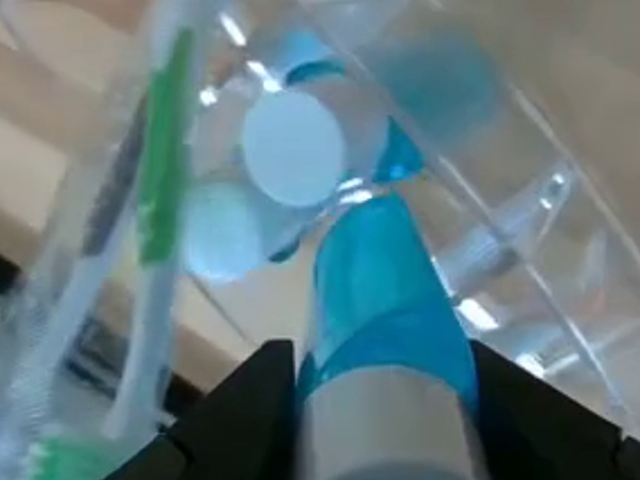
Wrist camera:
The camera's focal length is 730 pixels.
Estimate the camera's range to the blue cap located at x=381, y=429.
7.2 centimeters.
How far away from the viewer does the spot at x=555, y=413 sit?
7.8 centimeters.
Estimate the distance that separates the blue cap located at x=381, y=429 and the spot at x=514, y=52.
15.7 centimeters.
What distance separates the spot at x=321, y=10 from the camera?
22.0 centimeters.
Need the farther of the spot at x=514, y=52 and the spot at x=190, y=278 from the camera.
The spot at x=190, y=278.
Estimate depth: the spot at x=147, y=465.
6.5 centimeters.
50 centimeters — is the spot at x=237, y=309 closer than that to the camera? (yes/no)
Yes.
